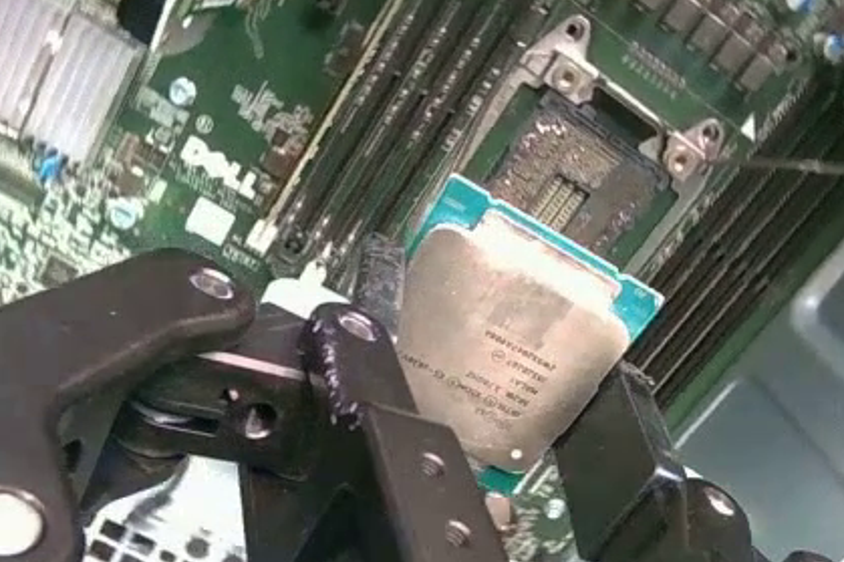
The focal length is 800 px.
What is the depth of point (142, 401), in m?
0.098
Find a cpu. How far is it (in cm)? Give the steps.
Position in the image: (510, 355)
Endpoints: (405, 284), (589, 400)
Apparent size = √((589 - 405)² + (400 - 284)²) = 218 px
True size ≈ 4.1 cm
Depth = focal length · true size / apparent size = 800 · 4.1 / 218 = 15.0 cm
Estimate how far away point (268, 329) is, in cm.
11.0
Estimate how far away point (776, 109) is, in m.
0.260
